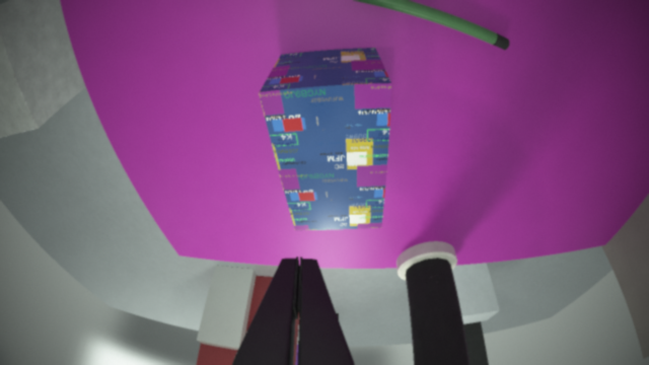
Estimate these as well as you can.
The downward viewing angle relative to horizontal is 46 deg.
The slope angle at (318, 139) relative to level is 0 deg.
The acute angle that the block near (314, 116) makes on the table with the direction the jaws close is 84 deg.
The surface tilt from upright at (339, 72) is 0 deg.
